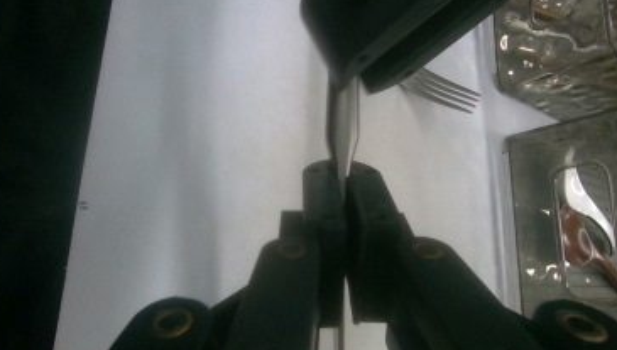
the thin blade near (342, 129) depth = 88 mm
d_depth(the point at (218, 212), the point at (313, 36)) = 65 mm
the point at (333, 246) range from camera = 76 mm
straight-line distance the point at (333, 246) to the thin blade near (342, 129) = 28 mm
straight-line distance the point at (41, 19) to the point at (249, 217) = 107 mm
the point at (249, 217) z distance from camera = 159 mm
